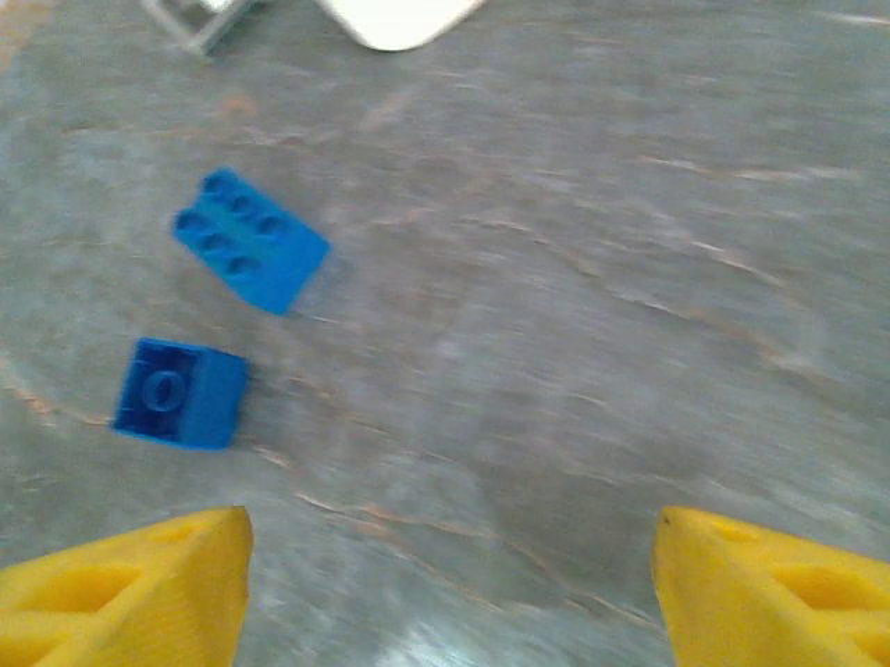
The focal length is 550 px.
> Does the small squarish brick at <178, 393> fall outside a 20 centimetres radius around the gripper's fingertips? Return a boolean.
false
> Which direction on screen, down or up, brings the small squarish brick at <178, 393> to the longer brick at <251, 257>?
up
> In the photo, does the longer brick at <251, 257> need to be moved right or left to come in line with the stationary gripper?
right
